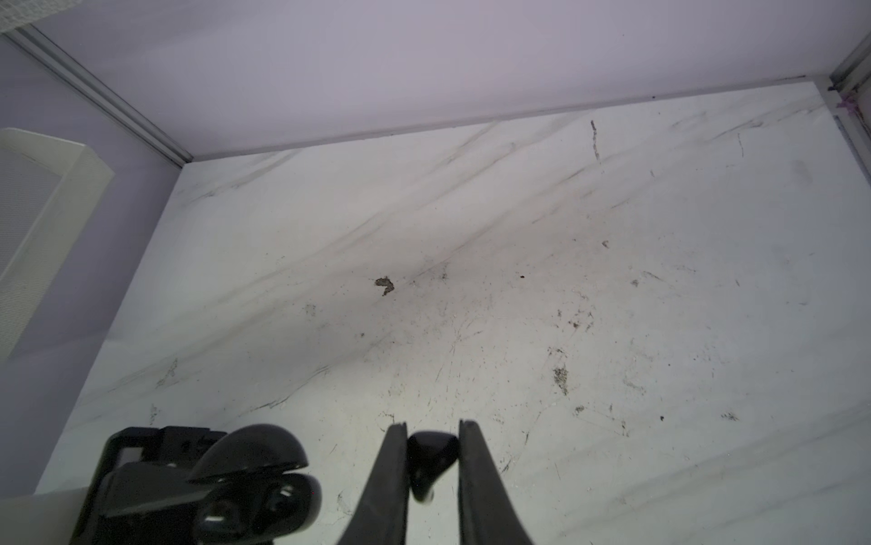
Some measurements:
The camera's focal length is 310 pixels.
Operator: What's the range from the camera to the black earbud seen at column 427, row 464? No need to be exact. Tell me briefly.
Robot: The camera is 3 in from the black earbud seen at column 427, row 464.
